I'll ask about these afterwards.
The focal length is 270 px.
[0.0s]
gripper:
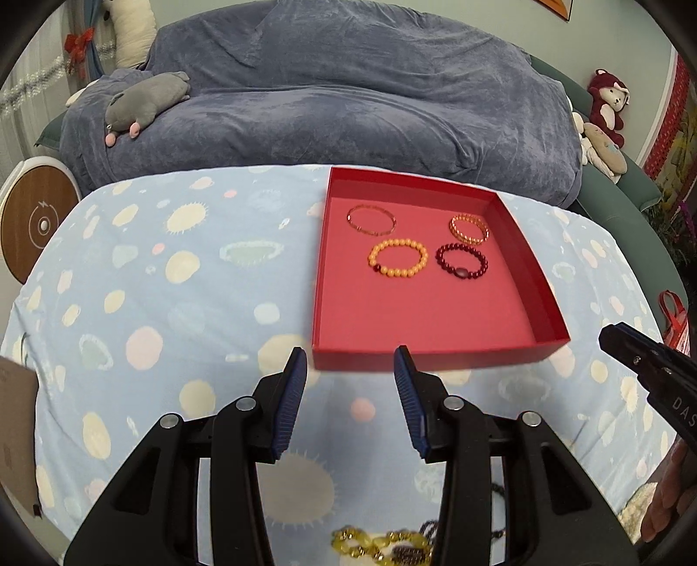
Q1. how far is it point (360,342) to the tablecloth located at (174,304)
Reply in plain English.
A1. Roughly 0.190m in a straight line.

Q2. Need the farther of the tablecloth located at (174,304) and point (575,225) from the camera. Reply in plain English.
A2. I'd go with point (575,225).

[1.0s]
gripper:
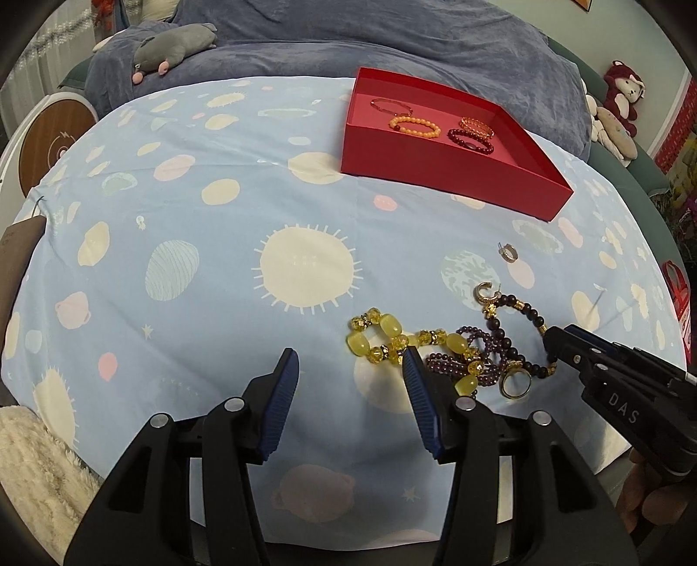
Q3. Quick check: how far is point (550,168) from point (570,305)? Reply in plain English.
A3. Around 0.165m.

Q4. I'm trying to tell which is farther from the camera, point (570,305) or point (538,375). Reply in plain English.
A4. Probably point (570,305).

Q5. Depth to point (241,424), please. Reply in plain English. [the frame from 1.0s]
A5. It's 0.066m away.

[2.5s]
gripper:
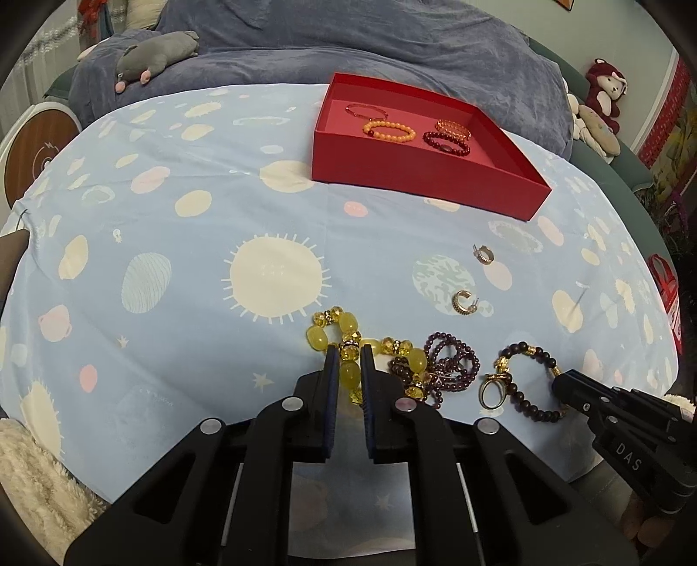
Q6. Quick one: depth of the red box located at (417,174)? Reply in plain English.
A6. 0.211m or so.

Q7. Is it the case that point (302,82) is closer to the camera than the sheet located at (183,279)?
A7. no

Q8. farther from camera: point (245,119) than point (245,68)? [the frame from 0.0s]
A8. no

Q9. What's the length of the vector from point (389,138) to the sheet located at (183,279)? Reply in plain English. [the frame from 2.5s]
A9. I'd say 0.265m.

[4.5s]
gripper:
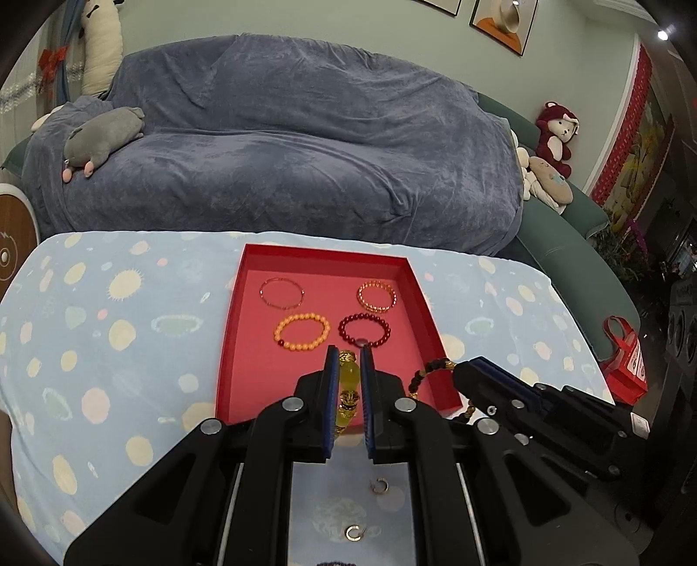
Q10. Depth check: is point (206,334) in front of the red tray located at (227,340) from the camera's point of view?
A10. no

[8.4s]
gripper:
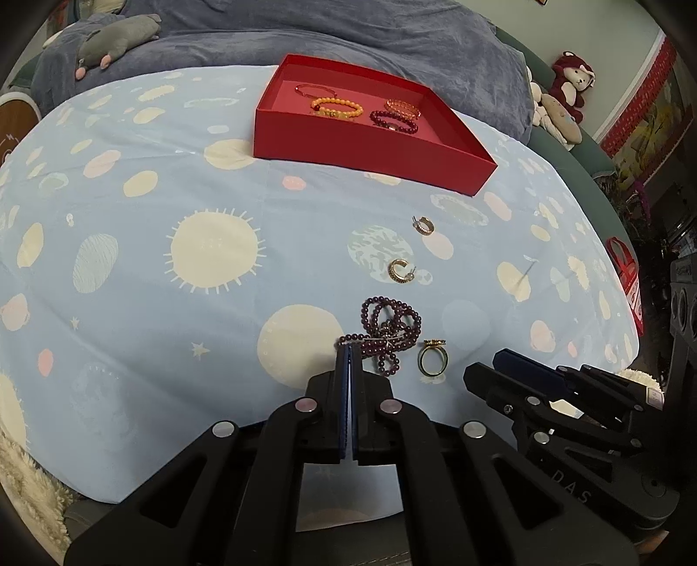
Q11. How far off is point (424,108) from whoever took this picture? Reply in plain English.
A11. 0.366m or so.

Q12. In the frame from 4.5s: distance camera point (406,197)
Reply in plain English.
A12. Around 0.888m.

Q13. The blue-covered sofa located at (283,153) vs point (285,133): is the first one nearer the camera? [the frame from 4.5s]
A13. yes

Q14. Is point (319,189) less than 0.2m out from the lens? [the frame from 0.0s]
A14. no

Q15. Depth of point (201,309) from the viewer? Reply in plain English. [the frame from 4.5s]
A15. Somewhere near 0.310m.

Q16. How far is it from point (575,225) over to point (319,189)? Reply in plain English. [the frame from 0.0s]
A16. I'd say 0.536m.

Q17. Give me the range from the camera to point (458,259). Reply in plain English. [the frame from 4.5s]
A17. Maybe 0.528m.

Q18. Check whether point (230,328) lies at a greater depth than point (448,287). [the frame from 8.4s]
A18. no

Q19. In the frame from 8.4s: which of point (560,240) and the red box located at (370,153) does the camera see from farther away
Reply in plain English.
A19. Probably point (560,240).

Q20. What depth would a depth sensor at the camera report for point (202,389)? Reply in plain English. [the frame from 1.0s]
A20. Around 0.119m.

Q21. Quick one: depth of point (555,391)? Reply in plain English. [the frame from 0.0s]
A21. It's 0.206m away.

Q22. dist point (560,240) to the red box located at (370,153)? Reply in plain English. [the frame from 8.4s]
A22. They're about 0.318m apart.

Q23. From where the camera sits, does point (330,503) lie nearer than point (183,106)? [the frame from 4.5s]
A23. yes

